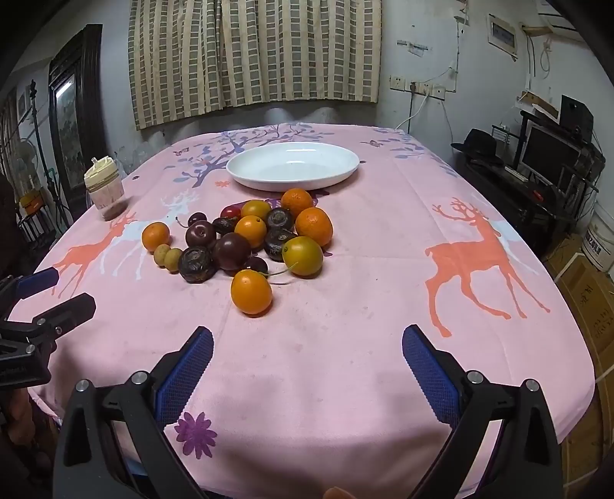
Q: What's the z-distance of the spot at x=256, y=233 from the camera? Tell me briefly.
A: Measured from the camera, the spot at x=256, y=233 is 25.6 centimetres away.
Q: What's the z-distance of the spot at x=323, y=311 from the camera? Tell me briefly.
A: Measured from the camera, the spot at x=323, y=311 is 20.2 centimetres away.
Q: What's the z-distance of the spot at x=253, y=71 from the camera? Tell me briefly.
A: Measured from the camera, the spot at x=253, y=71 is 85.2 centimetres away.
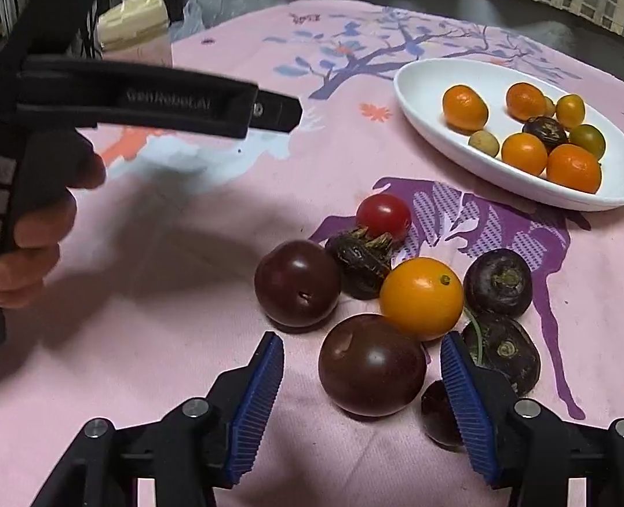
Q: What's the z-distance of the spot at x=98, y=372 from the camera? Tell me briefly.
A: Measured from the camera, the spot at x=98, y=372 is 15.1 centimetres away.
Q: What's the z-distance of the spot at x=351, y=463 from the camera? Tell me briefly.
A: Measured from the camera, the spot at x=351, y=463 is 12.3 centimetres away.
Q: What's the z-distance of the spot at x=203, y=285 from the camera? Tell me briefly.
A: Measured from the camera, the spot at x=203, y=285 is 18.8 centimetres away.
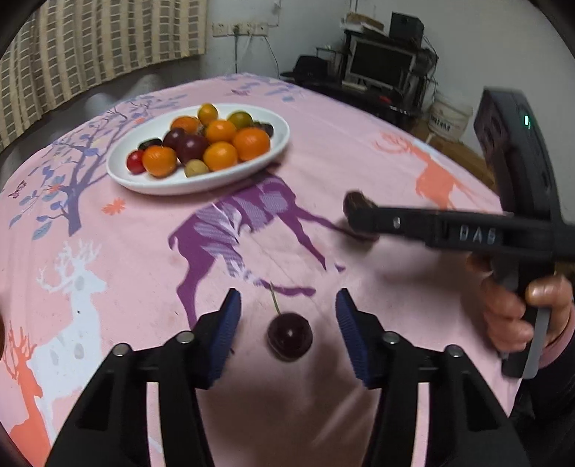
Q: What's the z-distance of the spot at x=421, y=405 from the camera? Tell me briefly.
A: Measured from the camera, the spot at x=421, y=405 is 10.2 centimetres away.
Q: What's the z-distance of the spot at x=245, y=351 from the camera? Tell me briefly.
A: Measured from the camera, the spot at x=245, y=351 is 13.2 centimetres away.
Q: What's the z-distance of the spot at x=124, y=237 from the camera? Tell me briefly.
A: Measured from the camera, the spot at x=124, y=237 is 18.1 centimetres away.
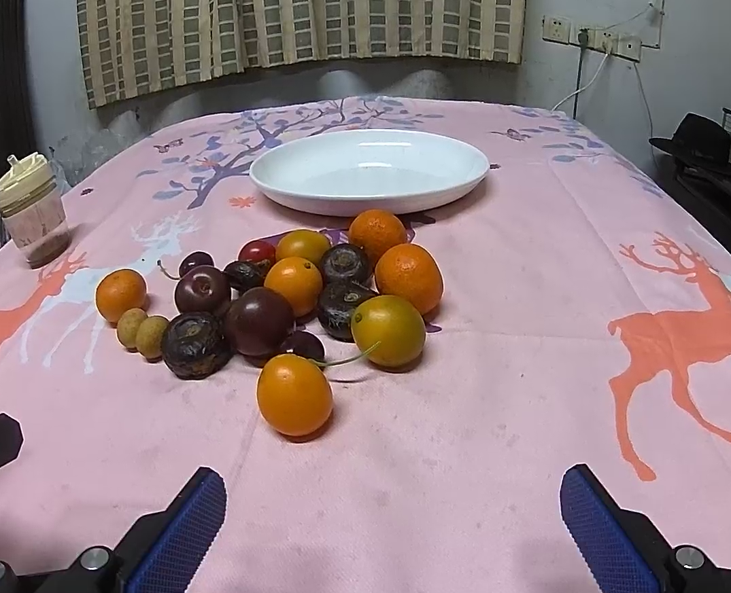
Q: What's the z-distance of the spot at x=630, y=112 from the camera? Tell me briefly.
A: Measured from the camera, the spot at x=630, y=112 is 110.0 centimetres away.
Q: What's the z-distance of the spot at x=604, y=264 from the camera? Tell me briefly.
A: Measured from the camera, the spot at x=604, y=264 is 30.2 centimetres away.
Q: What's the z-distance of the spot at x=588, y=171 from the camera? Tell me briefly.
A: Measured from the camera, the spot at x=588, y=171 is 46.6 centimetres away.
